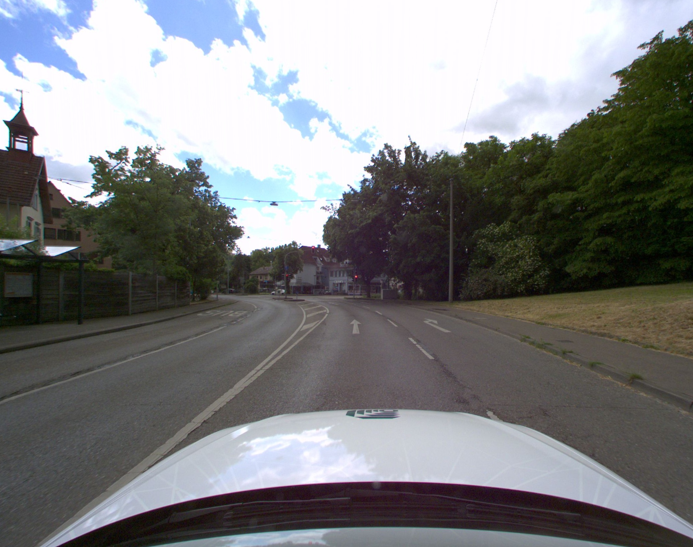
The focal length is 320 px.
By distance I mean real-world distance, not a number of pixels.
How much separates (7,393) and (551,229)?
2935cm

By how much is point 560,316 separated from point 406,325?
19.3 feet

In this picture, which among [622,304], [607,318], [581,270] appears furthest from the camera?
[581,270]

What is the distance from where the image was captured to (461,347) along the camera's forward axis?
778 centimetres

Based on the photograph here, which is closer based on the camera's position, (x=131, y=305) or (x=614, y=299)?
(x=614, y=299)

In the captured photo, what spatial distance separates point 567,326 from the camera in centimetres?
1008

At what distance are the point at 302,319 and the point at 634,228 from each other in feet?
72.3

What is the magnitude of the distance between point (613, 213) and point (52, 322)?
2807 cm

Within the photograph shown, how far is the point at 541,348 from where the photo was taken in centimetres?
742

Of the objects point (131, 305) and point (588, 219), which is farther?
point (588, 219)

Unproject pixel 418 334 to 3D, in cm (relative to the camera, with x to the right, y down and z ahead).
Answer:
(237, 197, 1010)

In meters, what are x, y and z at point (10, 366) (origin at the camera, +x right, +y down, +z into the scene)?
(-6.54, 1.82, 6.63)

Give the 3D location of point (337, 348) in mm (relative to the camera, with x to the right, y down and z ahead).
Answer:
(-196, 1890, 8030)

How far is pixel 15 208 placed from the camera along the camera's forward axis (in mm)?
26753

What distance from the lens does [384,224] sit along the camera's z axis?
35030 millimetres

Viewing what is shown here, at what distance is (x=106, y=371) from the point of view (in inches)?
249

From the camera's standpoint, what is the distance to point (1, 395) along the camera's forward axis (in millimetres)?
5075

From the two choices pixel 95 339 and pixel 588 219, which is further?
pixel 588 219

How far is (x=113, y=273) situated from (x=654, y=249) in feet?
93.2

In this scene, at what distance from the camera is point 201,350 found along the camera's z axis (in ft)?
26.9

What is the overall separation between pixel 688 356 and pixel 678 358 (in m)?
0.34

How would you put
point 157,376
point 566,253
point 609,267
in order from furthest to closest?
point 566,253 > point 609,267 > point 157,376

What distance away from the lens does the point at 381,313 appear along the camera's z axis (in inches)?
737
